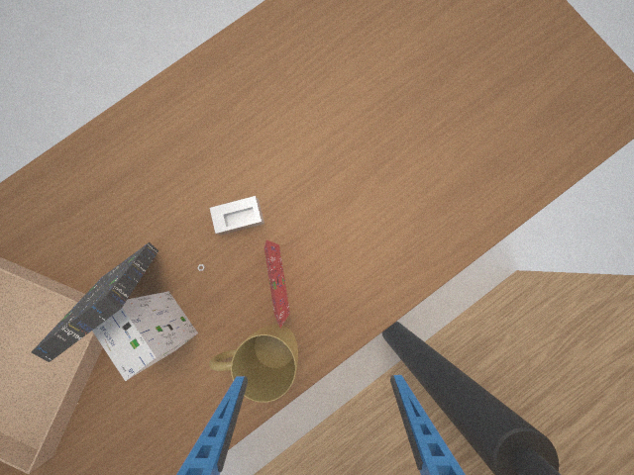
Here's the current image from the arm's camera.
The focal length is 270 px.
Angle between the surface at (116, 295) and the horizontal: 90 deg
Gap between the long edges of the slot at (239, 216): 20 millimeters
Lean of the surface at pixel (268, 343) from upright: 90 deg
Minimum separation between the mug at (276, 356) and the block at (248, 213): 150 millimeters
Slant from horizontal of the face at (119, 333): 0 deg
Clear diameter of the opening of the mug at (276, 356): 76 millimeters
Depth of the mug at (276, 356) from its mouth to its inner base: 83 millimeters
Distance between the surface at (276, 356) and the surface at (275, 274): 141 millimeters
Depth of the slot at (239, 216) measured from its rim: 13 millimeters
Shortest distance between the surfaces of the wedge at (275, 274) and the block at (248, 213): 36 millimeters
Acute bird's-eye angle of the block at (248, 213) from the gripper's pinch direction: 14 deg
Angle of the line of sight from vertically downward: 5 deg
